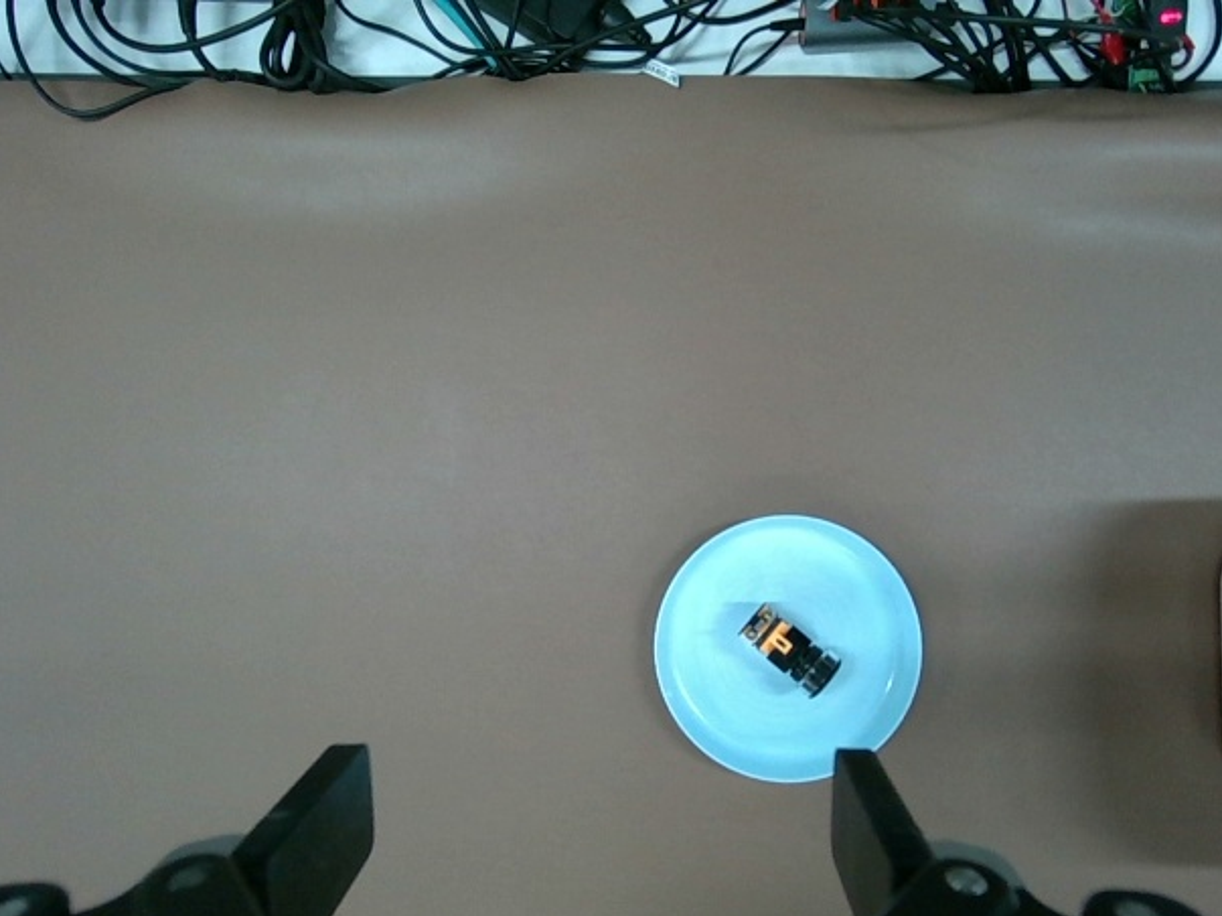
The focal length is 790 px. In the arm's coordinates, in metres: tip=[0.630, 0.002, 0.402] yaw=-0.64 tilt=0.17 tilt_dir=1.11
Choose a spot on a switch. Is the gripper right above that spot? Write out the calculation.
Switch: at (789, 649)
Going straight down, the gripper lands at: (655, 624)
Offset right in the picture ≈ 0.090 m
Offset up in the picture ≈ -0.015 m
Picture right, in the arm's axes = (cos(yaw), sin(yaw)) = (cos(-0.64), sin(-0.64)) = (0.802, -0.597)
Picture up, in the arm's axes = (-sin(yaw), cos(yaw)) = (0.597, 0.802)
Move = offset right * picture right + offset up * picture up = 0.090 * (0.802, -0.597) + (-0.015) * (0.597, 0.802) = (0.063, -0.066) m
New position = tip + move = (0.630, 0.002) + (0.063, -0.066) = (0.693, -0.064) m
Length of the move = sqrt(0.063^2 + (-0.066)^2) = 0.091 m
Lined up (within 0.02 m)? 0.091 >= 0.02, so no
